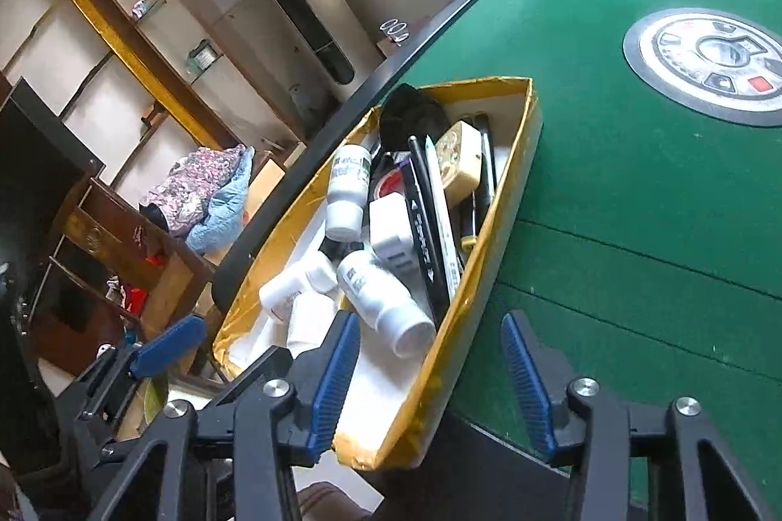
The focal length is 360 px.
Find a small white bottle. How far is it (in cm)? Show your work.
Position in the image: (383, 301)
Opposite edges: (366, 322), (405, 286)
Apparent size = √((405 − 366)² + (322 − 286)²) = 53 px
Actual size ≈ 3.2 cm
Distance from the camera = focal length × actual size ÷ apparent size = 360 × 3.2 ÷ 53 = 21.7 cm
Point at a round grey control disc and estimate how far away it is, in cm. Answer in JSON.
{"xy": [715, 63], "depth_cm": 24.5}
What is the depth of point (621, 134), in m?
0.252
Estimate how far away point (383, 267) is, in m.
0.233
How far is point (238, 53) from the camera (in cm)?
152.9
